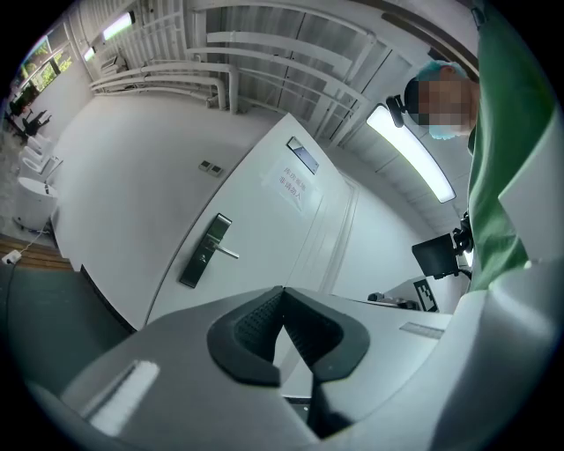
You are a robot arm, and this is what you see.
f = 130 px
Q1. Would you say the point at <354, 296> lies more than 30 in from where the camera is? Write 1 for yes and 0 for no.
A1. 1

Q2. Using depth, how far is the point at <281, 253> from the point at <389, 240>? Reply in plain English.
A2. The straight-line distance between the point at <281, 253> and the point at <389, 240> is 46.6 in.

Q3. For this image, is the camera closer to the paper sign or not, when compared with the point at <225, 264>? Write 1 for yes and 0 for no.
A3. 0

